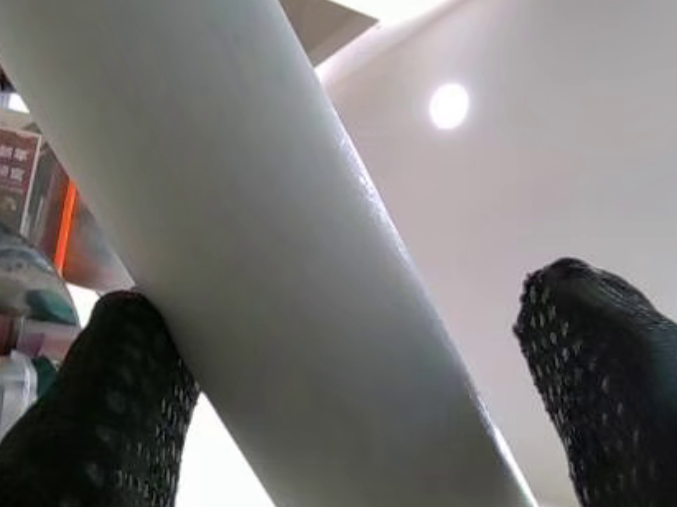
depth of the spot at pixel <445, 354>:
3 inches
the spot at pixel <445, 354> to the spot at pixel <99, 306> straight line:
2 inches
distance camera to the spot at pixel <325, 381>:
3 inches
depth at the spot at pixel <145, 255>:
3 inches
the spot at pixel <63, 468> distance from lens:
2 inches
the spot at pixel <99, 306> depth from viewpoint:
3 inches
